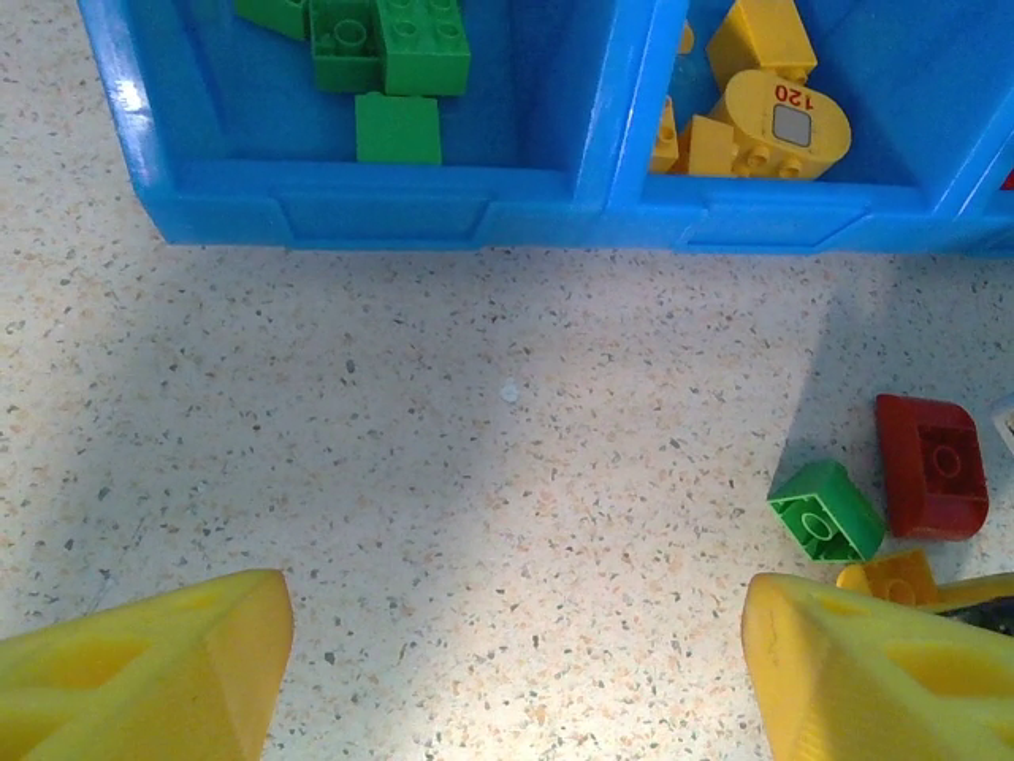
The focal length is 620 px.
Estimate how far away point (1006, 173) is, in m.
0.241
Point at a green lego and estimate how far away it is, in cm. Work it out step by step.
Position in the image: (829, 516)
Edges: (799, 541), (861, 494)
Apparent size = sqrt((861 - 799)**2 + (541 - 494)**2) = 78 px
Real size ~ 3.1 cm
Depth = focal length * real size / apparent size = 620 * 3.1 / 78 = 24.6 cm
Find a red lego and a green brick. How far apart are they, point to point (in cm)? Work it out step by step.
Red lego: at (935, 476), depth ~ 25.6 cm
Green brick: at (423, 43), depth ~ 23.4 cm
Difference in the image plane ~ 27.0 cm
Depth difference = 25.6 - 23.4 = 2.2 cm
Total distance = sqrt(difference in the image plane**2 + depth difference**2) = sqrt(27.0**2 + 2.2**2) = 27.1 cm
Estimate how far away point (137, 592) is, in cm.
20.6
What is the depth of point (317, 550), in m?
0.221
